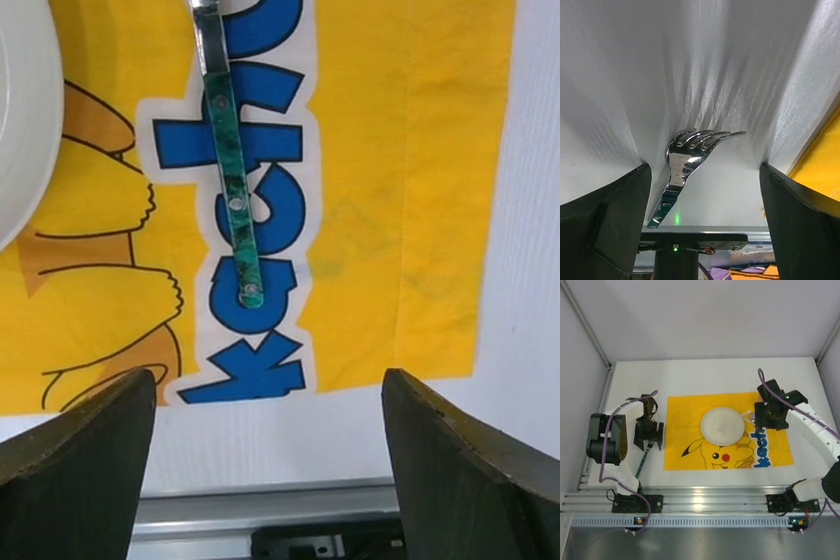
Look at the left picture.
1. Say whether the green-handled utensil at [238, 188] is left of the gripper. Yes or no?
Yes
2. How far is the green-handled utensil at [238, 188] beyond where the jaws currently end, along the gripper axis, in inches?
4.8 inches
